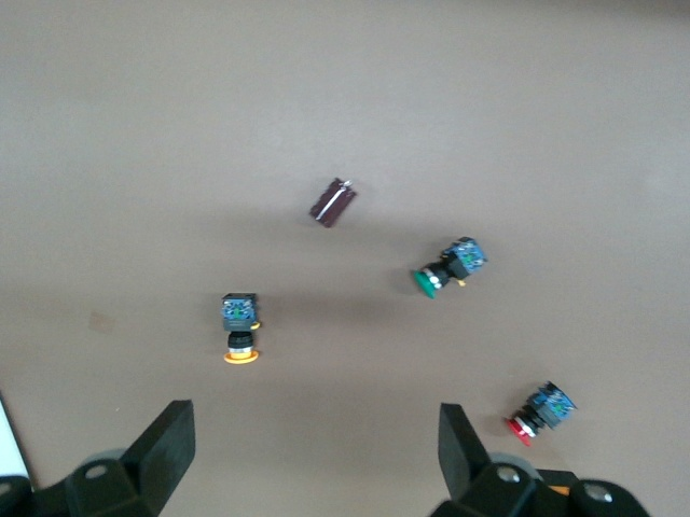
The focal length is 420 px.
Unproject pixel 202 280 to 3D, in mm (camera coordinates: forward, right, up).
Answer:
(497, -174, -24)

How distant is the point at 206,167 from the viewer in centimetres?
47.3

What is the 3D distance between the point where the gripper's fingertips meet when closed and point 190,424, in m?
0.048

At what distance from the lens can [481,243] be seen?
0.490m

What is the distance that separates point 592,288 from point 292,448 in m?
0.425

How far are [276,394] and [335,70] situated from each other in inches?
15.40

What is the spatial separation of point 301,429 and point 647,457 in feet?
1.492

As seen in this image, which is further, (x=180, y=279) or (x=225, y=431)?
(x=225, y=431)

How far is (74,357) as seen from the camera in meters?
0.514

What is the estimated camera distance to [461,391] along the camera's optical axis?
0.524 metres

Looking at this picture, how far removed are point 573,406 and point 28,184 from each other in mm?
694

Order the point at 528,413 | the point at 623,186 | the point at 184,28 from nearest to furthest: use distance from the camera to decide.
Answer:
1. the point at 184,28
2. the point at 623,186
3. the point at 528,413

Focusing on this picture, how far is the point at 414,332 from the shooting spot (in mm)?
510

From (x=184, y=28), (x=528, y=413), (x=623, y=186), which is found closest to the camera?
(x=184, y=28)

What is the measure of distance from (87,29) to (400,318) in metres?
0.473

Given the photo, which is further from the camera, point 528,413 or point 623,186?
point 528,413

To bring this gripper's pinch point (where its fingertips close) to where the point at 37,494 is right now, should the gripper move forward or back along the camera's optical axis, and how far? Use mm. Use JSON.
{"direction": "back", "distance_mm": 61}

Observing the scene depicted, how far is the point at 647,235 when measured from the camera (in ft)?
1.604

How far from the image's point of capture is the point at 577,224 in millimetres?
486

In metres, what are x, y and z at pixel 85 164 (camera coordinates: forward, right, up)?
(0.471, -0.299, 0.110)

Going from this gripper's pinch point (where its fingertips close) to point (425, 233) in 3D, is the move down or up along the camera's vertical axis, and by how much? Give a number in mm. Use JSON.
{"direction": "up", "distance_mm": 91}

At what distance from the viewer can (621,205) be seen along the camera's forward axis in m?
0.482

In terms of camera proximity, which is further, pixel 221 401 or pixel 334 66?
pixel 221 401

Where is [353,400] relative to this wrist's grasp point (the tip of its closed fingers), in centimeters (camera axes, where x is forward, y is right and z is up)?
(36.2, 1.8, -11.7)

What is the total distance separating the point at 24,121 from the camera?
463 mm

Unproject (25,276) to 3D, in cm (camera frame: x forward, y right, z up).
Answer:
(49.5, -38.6, -1.9)

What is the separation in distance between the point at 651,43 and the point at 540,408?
1.411 feet
